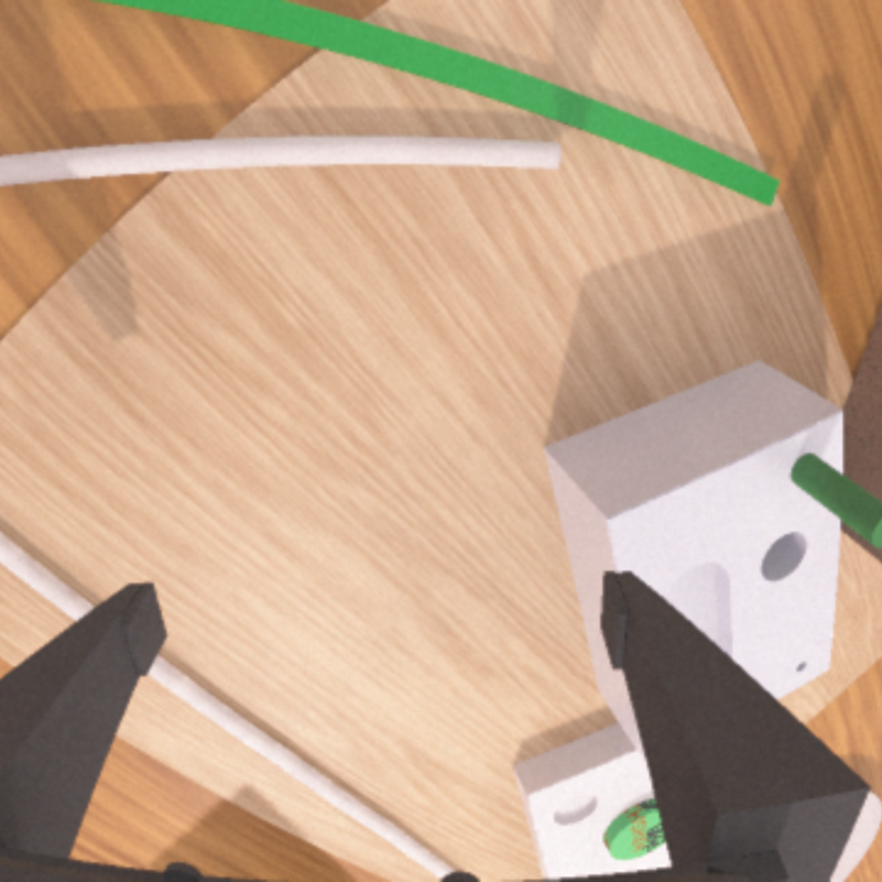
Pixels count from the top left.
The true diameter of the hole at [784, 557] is 1.7 cm.
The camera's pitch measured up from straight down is 30 degrees.
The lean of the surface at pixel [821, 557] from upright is 90 degrees.
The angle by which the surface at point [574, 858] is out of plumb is 90 degrees.
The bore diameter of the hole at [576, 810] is 1.9 cm.
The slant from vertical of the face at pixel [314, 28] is 89 degrees.
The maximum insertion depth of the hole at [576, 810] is 0.4 cm.
